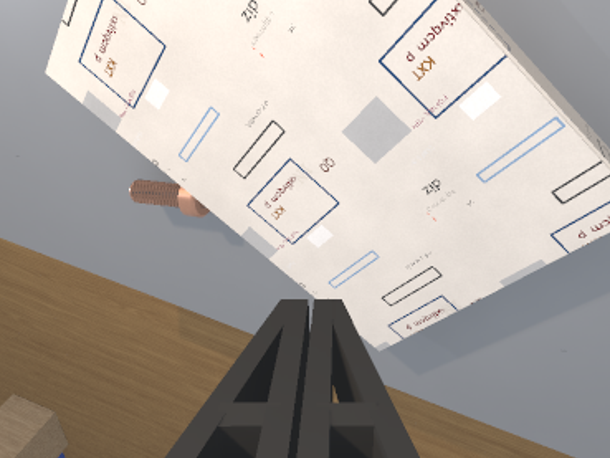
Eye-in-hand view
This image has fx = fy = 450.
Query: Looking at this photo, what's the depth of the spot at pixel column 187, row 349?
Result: about 181.1 cm
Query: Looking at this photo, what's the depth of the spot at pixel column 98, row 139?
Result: about 23.4 cm
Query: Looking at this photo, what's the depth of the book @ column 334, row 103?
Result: about 15.2 cm
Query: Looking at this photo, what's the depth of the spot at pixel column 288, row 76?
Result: about 15.3 cm
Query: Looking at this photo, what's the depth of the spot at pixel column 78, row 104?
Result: about 22.5 cm
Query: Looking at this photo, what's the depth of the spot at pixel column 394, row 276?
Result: about 18.7 cm
